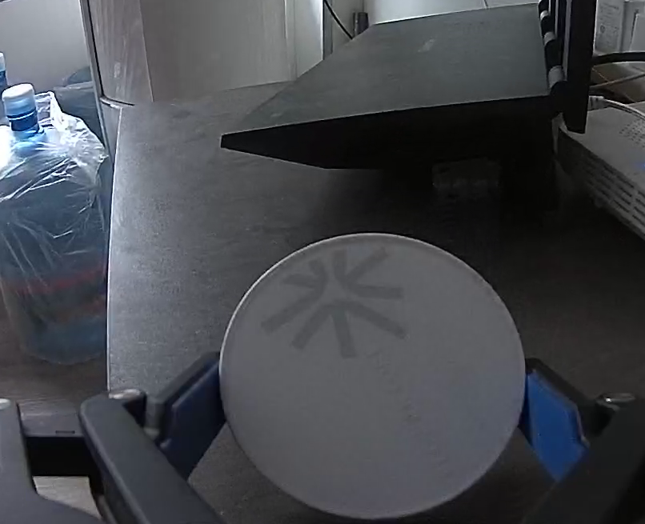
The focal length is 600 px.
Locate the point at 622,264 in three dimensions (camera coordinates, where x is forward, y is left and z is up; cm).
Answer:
(22.8, -12.5, -0.2)

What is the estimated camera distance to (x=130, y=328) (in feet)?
0.715

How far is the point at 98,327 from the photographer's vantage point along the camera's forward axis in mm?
1034

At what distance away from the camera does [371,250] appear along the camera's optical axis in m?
0.129

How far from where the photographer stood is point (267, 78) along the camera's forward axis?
1028mm

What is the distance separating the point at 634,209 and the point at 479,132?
0.076m

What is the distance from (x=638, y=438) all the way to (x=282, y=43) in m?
1.063

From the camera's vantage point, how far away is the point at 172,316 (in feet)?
0.730

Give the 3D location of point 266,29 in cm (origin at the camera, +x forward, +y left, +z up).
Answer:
(98.4, 10.4, 40.4)

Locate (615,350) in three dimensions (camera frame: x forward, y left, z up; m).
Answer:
(0.188, -0.101, -0.033)

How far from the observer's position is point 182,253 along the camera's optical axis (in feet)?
0.849

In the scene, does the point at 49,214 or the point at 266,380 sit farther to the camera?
the point at 49,214

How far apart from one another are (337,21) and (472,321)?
1.202 meters

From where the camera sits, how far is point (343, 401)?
12.2 centimetres

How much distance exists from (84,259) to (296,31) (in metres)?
0.679

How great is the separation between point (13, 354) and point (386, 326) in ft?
3.768

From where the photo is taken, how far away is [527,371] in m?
0.122

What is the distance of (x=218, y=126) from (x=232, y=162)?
0.058 m

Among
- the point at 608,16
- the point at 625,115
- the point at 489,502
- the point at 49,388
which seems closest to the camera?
the point at 489,502

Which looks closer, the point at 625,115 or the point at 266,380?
the point at 266,380

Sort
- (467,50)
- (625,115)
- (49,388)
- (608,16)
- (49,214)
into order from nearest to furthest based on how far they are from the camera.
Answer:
(625,115) < (467,50) < (608,16) < (49,214) < (49,388)

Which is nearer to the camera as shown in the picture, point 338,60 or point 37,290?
point 338,60

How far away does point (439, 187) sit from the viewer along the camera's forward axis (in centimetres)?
28.8
